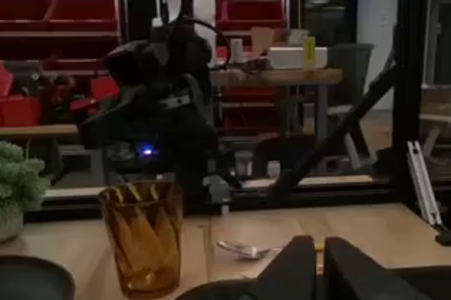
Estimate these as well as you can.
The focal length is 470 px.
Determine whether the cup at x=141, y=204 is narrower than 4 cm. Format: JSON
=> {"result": false}
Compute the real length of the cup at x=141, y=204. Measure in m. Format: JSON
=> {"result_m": 0.134}
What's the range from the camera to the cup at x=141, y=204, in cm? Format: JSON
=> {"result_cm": 49.3}
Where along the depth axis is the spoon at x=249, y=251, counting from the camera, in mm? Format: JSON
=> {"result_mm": 634}
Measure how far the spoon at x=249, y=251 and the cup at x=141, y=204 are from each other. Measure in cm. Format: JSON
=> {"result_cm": 18.9}
